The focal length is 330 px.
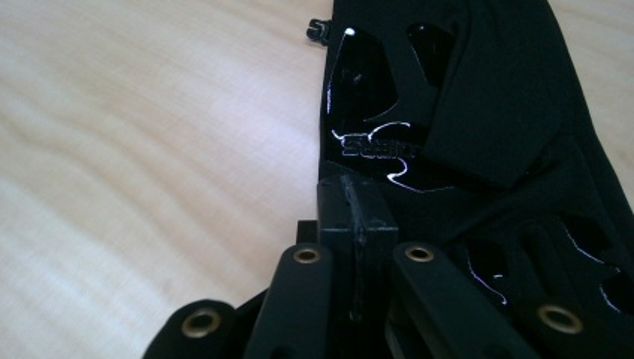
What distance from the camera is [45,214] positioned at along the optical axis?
0.413 ft

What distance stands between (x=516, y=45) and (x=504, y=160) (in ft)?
0.21

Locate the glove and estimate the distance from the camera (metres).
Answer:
(486, 127), 0.113 metres

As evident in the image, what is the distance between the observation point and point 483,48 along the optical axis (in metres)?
0.14

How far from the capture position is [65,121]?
0.14 metres

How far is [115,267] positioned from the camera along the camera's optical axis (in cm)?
11.6

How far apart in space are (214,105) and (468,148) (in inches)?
4.11

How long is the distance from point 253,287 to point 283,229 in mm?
22

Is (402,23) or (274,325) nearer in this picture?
(274,325)

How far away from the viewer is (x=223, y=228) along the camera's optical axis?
4.72 inches

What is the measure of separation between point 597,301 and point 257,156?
0.12 meters

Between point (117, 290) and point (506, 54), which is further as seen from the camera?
point (506, 54)

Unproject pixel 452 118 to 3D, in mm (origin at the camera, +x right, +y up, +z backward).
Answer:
(49, 22, -117)

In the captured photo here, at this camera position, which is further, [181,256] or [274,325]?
[181,256]

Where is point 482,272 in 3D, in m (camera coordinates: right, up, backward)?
(0.046, -0.026, -0.090)

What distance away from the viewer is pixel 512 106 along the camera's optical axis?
118mm

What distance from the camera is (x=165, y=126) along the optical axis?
0.14m

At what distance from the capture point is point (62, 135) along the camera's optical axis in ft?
0.46
